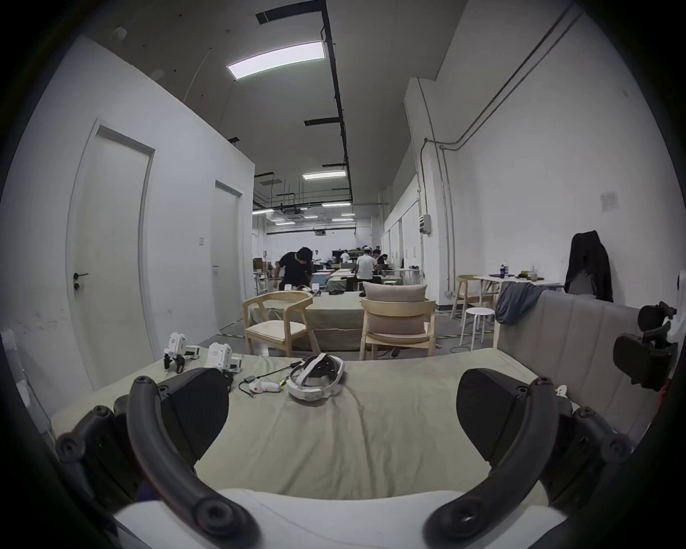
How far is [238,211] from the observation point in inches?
128.88

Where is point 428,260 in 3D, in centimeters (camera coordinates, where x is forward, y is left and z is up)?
(404.0, -179.8, 31.5)

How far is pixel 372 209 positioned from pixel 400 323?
718.1cm

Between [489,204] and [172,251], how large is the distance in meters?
4.41

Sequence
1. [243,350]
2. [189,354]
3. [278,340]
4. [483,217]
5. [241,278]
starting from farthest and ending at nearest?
[241,278] → [483,217] → [243,350] → [278,340] → [189,354]

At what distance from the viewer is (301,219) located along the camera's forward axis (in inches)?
308.60

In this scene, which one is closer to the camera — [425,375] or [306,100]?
[425,375]

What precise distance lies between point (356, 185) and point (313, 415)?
901.4cm

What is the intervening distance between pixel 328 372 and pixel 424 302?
2.554 ft

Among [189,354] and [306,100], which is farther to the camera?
[306,100]

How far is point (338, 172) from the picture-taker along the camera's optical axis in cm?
525.4

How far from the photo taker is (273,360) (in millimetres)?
1004

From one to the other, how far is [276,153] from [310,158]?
1.43 m

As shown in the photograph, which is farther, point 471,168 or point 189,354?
point 471,168

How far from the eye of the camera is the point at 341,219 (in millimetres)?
7764

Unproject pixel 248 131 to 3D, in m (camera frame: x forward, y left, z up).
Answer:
(4.962, 3.000, 4.583)

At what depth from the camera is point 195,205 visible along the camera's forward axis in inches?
82.17

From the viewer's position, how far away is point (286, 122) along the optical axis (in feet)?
15.89

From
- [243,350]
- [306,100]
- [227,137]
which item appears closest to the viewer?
[243,350]

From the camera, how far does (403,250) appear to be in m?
6.16

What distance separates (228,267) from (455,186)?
434.3cm

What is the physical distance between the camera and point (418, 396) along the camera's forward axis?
64.8cm

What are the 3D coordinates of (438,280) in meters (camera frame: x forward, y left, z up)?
(3.560, -1.785, -0.102)
